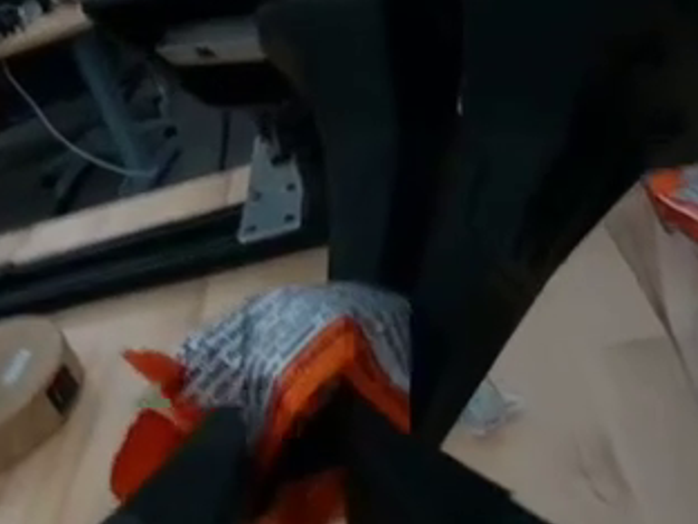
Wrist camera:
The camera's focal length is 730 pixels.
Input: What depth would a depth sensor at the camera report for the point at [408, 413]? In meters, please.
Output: 0.118
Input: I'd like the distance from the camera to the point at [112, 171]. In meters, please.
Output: 2.886
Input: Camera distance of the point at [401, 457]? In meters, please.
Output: 0.086
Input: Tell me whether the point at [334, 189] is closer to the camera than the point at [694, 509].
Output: yes
